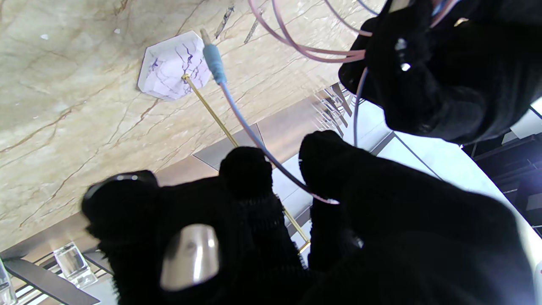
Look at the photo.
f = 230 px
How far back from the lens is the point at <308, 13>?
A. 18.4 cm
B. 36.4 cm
B.
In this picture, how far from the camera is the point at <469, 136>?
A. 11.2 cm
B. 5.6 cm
A.
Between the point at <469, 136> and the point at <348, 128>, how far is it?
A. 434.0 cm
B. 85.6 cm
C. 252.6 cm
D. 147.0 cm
B.
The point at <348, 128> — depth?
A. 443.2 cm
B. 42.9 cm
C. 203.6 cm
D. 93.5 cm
D.
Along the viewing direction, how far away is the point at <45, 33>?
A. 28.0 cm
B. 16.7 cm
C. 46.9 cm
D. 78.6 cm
B.
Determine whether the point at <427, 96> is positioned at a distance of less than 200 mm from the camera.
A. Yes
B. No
A.
